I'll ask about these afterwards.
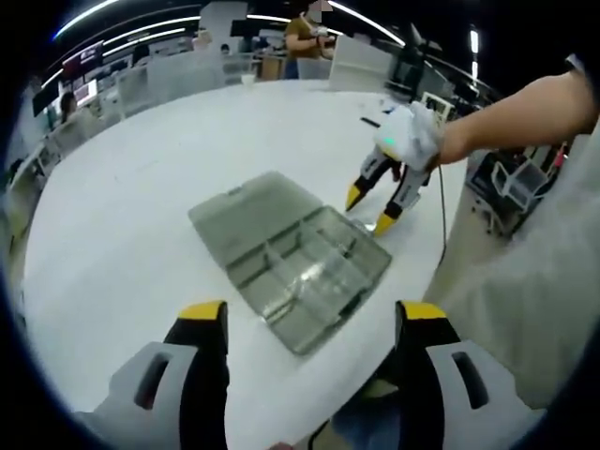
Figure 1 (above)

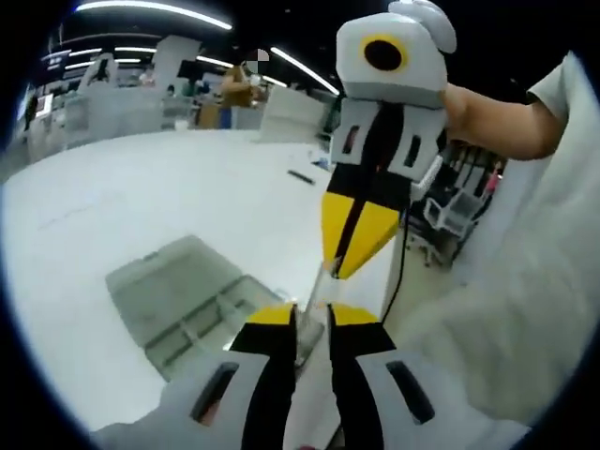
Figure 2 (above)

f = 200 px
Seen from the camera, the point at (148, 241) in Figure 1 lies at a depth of 9in.
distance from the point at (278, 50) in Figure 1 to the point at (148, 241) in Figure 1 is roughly 179in
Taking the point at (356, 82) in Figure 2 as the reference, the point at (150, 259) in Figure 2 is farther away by 4in.
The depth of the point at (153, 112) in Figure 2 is 30in.
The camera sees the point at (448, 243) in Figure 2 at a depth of 94in.
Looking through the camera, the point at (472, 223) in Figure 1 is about 66in away.
